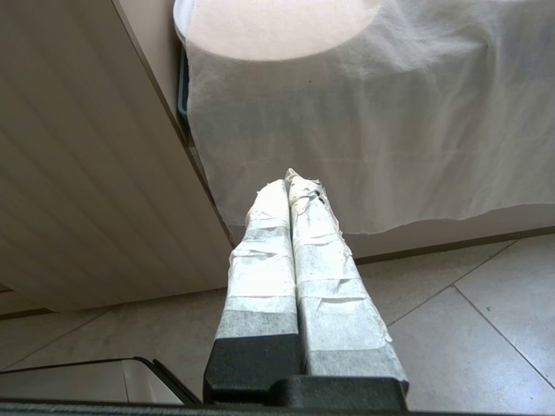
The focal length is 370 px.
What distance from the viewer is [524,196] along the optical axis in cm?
58.5

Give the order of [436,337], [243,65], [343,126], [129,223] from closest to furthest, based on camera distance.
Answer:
[243,65] → [343,126] → [129,223] → [436,337]

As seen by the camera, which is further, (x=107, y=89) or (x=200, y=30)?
(x=200, y=30)

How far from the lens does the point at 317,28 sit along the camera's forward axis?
1.298 feet

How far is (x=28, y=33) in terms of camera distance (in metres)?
0.287

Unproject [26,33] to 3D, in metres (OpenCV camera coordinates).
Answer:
(-0.202, -0.141, 0.287)

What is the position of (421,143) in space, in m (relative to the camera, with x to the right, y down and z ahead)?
(0.178, -0.080, 0.467)

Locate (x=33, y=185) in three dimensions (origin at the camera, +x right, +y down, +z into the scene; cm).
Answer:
(-29.1, -2.7, 42.8)

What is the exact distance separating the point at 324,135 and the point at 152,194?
229 millimetres

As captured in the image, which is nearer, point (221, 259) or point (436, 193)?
point (436, 193)

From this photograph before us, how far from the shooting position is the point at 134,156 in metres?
0.419

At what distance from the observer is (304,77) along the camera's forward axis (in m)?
0.383

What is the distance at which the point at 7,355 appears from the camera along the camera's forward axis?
763 millimetres

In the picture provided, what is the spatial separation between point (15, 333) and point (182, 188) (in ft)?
2.080

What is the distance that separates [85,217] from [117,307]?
370 millimetres

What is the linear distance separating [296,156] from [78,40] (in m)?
0.260

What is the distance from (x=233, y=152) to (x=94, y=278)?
15.16 inches

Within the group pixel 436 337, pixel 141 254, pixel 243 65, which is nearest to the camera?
pixel 243 65

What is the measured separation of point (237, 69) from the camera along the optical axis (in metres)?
0.379

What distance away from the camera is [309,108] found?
40.6 cm

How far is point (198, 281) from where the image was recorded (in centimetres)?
69.9

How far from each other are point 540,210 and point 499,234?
83 mm

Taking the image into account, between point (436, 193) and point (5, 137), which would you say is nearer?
point (5, 137)
